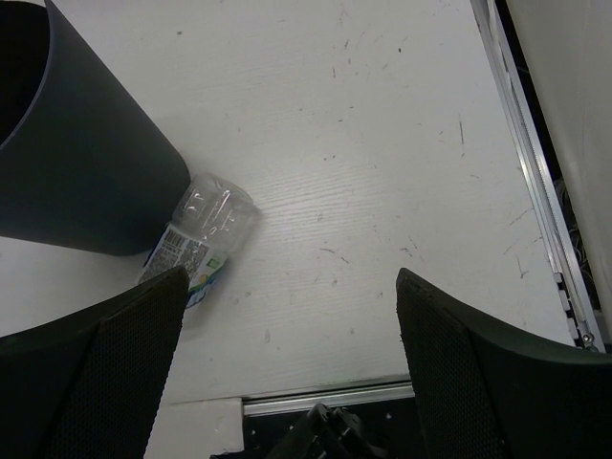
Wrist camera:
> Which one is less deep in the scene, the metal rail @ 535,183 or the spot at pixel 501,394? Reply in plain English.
That would be the spot at pixel 501,394.
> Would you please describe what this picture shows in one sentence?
A clear plastic container with a printed label lies beside a dark bin on a scuffed white surface with metal edging, with dark gripper fingers in the lower corners.
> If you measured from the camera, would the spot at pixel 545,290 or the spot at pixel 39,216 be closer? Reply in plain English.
It's the spot at pixel 39,216.
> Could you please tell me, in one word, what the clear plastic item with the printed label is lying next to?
Bin
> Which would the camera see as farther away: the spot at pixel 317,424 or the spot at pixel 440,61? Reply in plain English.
Looks like the spot at pixel 440,61.
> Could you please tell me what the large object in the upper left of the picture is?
It is a dark, round, open-topped container that looks like a bin.
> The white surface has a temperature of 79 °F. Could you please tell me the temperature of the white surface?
The white surface has a temperature of 79 °F.
